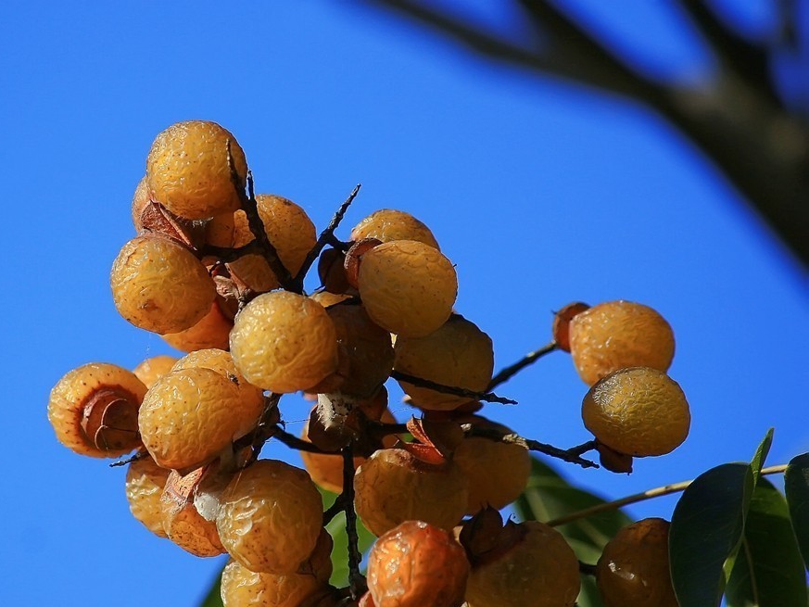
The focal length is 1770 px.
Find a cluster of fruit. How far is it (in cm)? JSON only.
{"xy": [351, 433], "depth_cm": 31.6}
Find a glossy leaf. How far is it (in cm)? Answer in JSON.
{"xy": [708, 546], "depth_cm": 31.2}
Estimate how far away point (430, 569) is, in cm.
28.8
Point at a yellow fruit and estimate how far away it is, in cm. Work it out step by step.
Position in the image: (270, 517)
Endpoints: (266, 572), (273, 461)
Size in the image = sqrt((273 - 266)^2 + (572 - 461)^2) = 111 px
True size: about 1.9 cm
Depth = focal length * true size / size in the image = 1770 * 1.9 / 111 = 30.3 cm
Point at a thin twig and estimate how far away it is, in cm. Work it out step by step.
Position in the image: (642, 497)
Endpoints: (547, 522), (787, 463)
Size in the image = sqrt((787 - 547)^2 + (522 - 463)^2) = 247 px
True size: about 4.9 cm
Depth = focal length * true size / size in the image = 1770 * 4.9 / 247 = 35.1 cm
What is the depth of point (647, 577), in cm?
32.3
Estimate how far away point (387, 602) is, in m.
0.288
